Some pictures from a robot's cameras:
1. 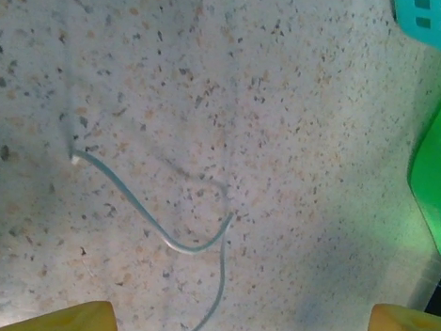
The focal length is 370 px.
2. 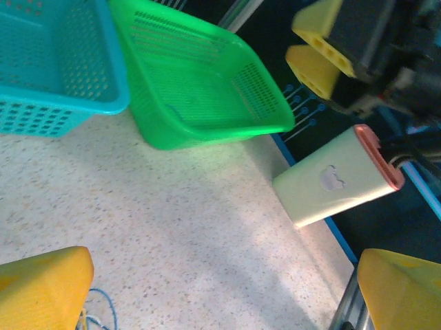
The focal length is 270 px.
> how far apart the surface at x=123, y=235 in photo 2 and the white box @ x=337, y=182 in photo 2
roughly 372mm
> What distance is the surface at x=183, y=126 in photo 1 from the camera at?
It's about 127mm away.
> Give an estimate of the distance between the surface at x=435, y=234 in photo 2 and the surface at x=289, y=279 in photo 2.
Looks like 363mm.
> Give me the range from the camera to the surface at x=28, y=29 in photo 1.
The camera is 89mm from the surface at x=28, y=29 in photo 1.
